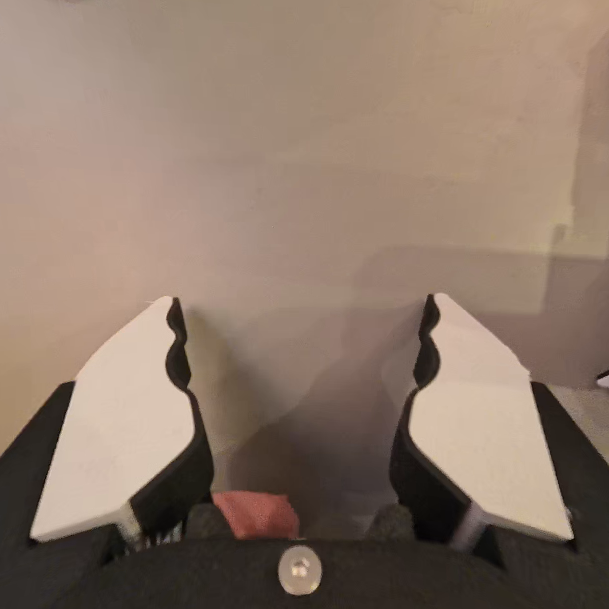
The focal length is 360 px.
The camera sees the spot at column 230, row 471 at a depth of 133 mm.
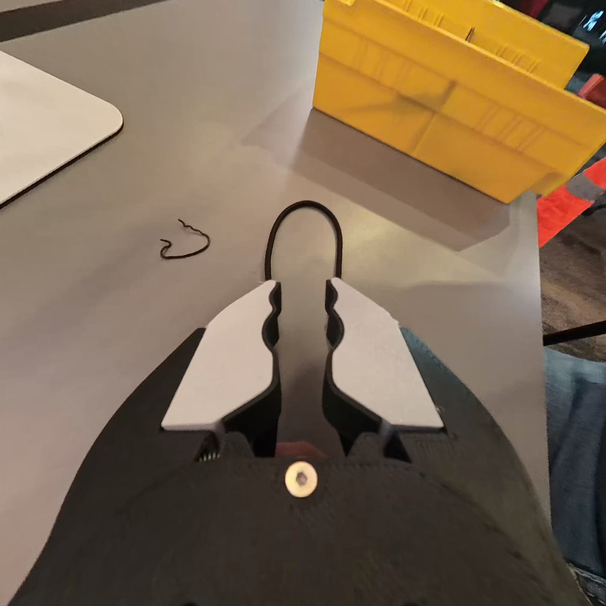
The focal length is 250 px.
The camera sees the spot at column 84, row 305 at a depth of 156 mm.
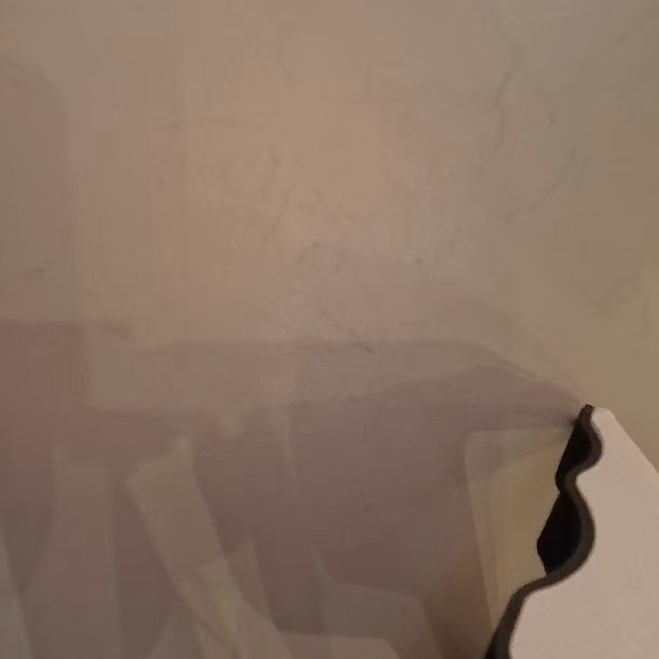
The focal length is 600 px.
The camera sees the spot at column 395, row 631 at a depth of 126 mm.
